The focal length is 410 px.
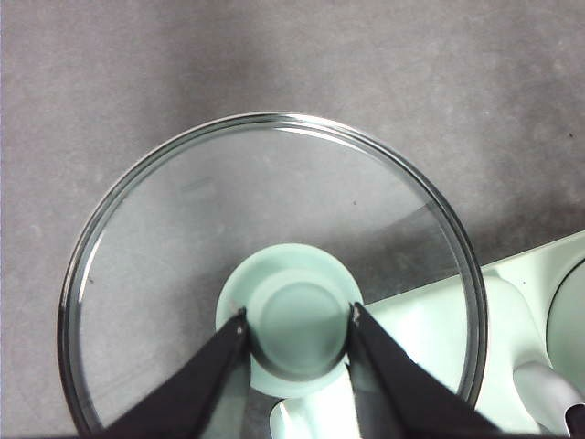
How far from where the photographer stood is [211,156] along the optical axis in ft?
1.20

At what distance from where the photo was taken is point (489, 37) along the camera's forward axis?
1.358 ft

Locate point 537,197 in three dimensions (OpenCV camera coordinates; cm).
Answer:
(22.2, -2.1, 38.8)

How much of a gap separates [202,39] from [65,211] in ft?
0.65

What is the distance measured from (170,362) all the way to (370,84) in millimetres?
304

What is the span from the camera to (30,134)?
35.9 centimetres

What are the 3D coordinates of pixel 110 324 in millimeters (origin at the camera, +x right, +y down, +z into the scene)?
(-153, 84, 338)

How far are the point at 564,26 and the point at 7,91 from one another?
0.54 m

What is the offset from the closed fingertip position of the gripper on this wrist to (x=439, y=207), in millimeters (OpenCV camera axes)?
(54, -35, 41)

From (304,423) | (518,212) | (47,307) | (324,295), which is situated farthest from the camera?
(518,212)

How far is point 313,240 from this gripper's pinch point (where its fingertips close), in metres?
0.24

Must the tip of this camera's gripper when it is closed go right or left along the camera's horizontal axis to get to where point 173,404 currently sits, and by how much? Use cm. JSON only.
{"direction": "left", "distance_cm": 2.4}

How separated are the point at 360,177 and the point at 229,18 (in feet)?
0.64

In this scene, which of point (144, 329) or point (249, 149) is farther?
point (249, 149)

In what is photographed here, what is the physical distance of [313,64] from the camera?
39.4 centimetres

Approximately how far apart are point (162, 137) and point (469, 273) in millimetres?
294

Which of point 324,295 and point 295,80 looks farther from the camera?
point 295,80

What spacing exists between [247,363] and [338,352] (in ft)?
0.08

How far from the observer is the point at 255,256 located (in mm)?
125

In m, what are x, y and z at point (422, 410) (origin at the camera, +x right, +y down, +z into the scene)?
(0.021, 0.033, 0.072)

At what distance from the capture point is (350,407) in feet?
0.85

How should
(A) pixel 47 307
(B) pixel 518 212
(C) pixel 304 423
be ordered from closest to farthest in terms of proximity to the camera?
(C) pixel 304 423 → (A) pixel 47 307 → (B) pixel 518 212

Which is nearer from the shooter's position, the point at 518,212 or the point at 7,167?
the point at 7,167

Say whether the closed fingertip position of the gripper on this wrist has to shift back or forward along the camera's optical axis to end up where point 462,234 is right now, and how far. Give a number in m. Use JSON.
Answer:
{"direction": "forward", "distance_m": 0.040}

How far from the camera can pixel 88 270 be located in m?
0.15

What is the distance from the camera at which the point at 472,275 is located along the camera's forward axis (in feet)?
0.53

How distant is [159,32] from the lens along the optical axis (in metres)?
0.39
